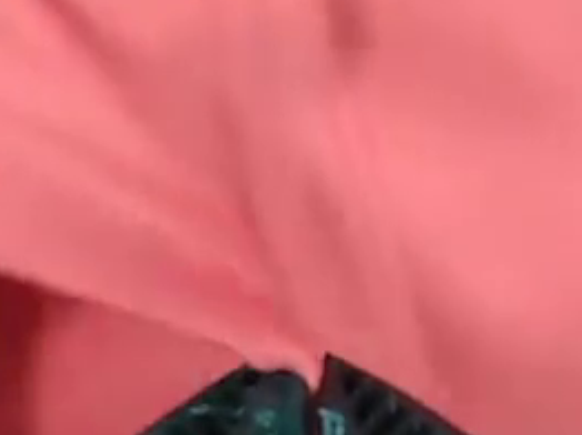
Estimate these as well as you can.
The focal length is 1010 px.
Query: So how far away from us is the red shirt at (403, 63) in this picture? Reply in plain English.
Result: The distance between the lens and the red shirt at (403, 63) is 15.4 cm.
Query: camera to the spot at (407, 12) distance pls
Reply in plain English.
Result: The z-distance from the camera to the spot at (407, 12) is 15.1 cm.
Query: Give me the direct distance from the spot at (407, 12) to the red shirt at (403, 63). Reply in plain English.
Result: The spot at (407, 12) and the red shirt at (403, 63) sit about 0.8 cm from each other.
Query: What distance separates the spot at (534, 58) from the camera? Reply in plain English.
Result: Looking through the camera, the spot at (534, 58) is about 15.2 cm away.
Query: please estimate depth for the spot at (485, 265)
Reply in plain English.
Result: The distance between the lens and the spot at (485, 265) is 16.2 cm.
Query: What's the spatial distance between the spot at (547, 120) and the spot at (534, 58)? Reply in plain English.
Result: Straight-line distance, the spot at (547, 120) to the spot at (534, 58): 1.0 cm.
